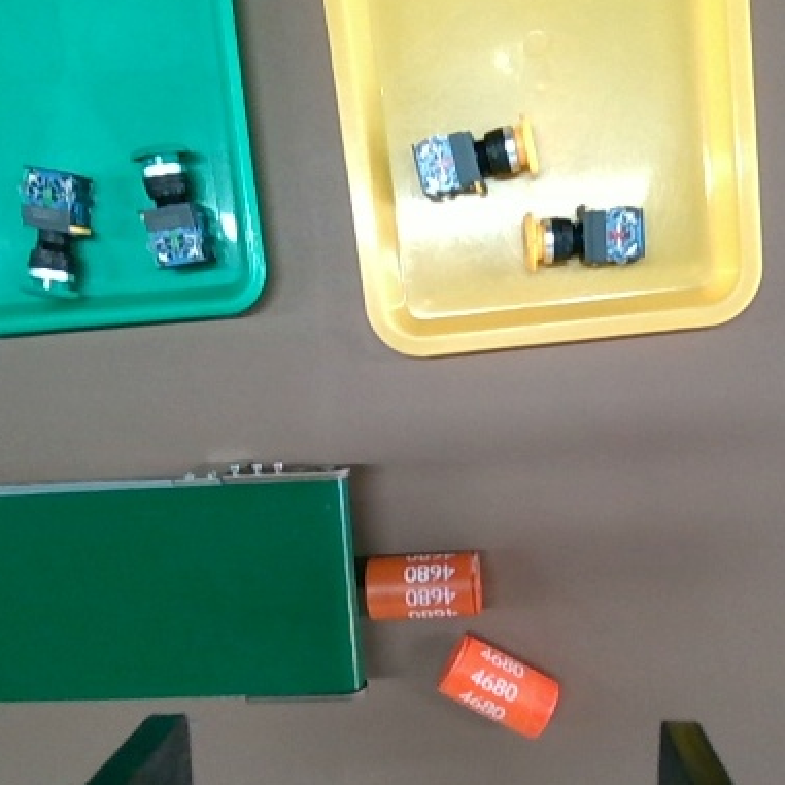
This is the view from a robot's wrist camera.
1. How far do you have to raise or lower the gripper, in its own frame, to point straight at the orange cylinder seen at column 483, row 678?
down by 5.9 inches
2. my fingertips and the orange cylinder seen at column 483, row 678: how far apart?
16.5 inches
